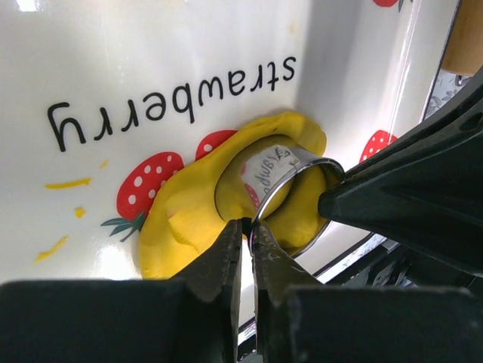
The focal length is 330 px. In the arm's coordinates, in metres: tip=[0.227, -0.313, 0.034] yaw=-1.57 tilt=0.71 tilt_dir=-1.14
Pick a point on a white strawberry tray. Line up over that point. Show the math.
White strawberry tray: pixel (72, 94)
Where the gripper would land: (227, 209)
Gap right in the image ≈ -0.051 m
Gap up in the image ≈ 0.066 m
Image right, in the arm's axes = (cos(yaw), sin(yaw)) = (cos(-1.57), sin(-1.57)) = (0.001, -1.000)
Image up, in the arm's axes = (-sin(yaw), cos(yaw)) = (1.000, 0.001)
Move = gap right × image right + gap up × image up = -0.051 × (0.001, -1.000) + 0.066 × (1.000, 0.001) = (0.066, 0.051) m
Target = tip + move = (0.227, -0.313) + (0.066, 0.051) = (0.293, -0.262) m
Length of the move = √(0.066² + 0.051²) = 0.083 m
Lined up before the move (within 0.02 m)? 0.083 ≥ 0.02, so no
